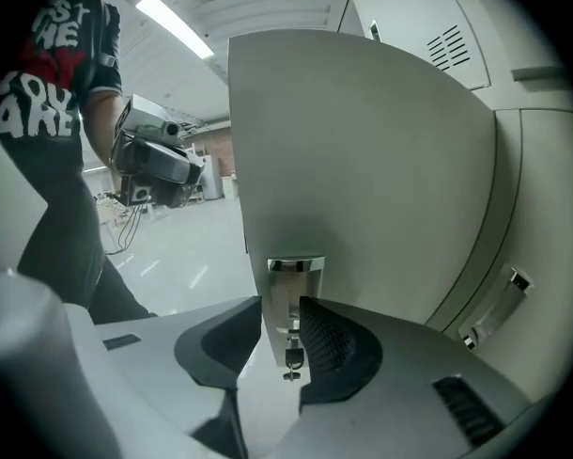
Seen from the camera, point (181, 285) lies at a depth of 1.33 m.
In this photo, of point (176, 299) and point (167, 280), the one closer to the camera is point (176, 299).
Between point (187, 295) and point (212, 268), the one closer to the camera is point (187, 295).
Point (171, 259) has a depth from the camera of 1.73 m.
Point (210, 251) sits 1.89 m from the camera.
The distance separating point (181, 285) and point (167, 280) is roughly 0.26 m.
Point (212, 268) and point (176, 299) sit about 0.55 m from each other.
